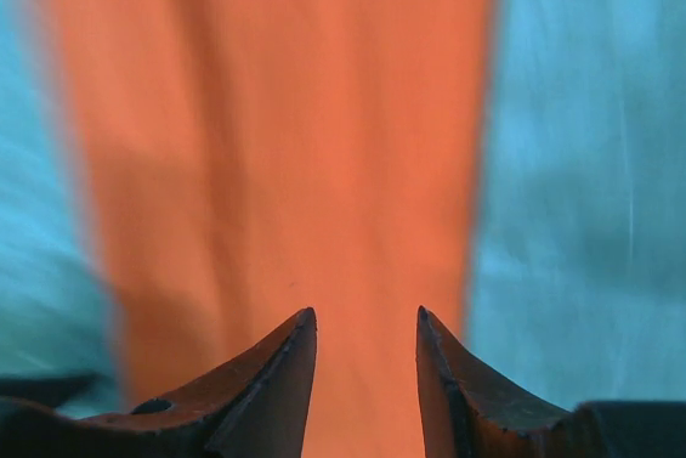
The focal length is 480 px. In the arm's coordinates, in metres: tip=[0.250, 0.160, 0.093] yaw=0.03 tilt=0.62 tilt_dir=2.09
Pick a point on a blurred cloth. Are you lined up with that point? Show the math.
Blurred cloth: pixel (288, 156)
Where the gripper would land if it went straight down: (423, 253)
Gap right in the picture: about -0.063 m
Gap up in the picture: about 0.041 m
Picture right, in the arm's axes = (cos(yaw), sin(yaw)) = (cos(0.03), sin(0.03)) = (1.000, 0.030)
Picture up, in the arm's axes = (-sin(yaw), cos(yaw)) = (-0.030, 1.000)
Move = gap right * picture right + gap up * picture up = -0.063 * (1.000, 0.030) + 0.041 * (-0.030, 1.000) = (-0.064, 0.039) m
Goal = tip + move = (0.250, 0.160) + (-0.064, 0.039) = (0.186, 0.199) m
Length of the move = sqrt((-0.064)^2 + 0.039^2) = 0.075 m
Lined up (within 0.02 m)? 0.075 >= 0.02, so no
